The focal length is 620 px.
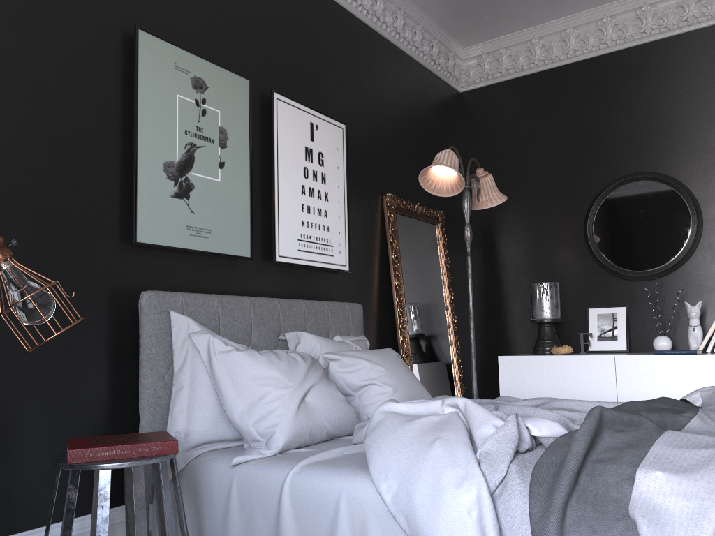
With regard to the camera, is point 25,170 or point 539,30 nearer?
point 25,170

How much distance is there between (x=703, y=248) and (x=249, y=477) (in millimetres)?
4218

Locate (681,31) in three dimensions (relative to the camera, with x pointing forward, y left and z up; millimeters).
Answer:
(5141, -2688, 2071)

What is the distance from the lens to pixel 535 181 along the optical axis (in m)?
5.79

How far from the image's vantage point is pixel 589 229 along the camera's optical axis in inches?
214

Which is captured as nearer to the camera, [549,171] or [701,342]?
[701,342]

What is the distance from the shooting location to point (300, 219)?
3.93 meters

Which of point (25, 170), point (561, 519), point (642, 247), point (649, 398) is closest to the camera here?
point (561, 519)

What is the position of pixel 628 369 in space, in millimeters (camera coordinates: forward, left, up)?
(4613, -2016, -665)

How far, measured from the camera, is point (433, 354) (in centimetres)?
509

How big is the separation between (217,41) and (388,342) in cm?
246

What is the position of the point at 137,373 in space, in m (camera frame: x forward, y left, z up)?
(2.92, 1.04, -0.44)

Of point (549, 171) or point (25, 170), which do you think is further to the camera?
point (549, 171)

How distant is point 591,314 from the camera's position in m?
5.39

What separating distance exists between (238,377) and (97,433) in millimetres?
671

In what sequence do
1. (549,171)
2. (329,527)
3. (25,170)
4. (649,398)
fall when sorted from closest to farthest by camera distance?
(329,527) → (25,170) → (649,398) → (549,171)

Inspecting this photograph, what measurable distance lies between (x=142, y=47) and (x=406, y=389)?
2.21 m

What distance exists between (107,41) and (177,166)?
649 mm

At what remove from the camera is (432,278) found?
209 inches

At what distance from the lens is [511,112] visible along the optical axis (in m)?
5.96

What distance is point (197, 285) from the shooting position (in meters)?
3.26

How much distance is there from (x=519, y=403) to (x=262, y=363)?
123cm

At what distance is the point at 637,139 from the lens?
5302 millimetres
